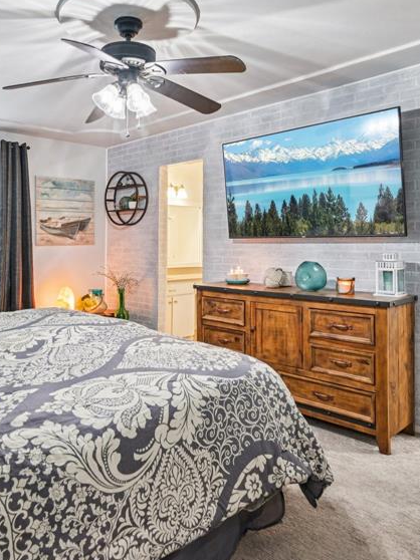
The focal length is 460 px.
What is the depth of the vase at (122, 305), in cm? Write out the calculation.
Endpoints: (122, 286), (122, 319)
Actual size ≈ 32.8 cm
Size in the image = 319 - 286 = 33 px
Distance from the camera = focal length · actual size / size in the image = 460 · 32.8 / 33 = 457.2 cm
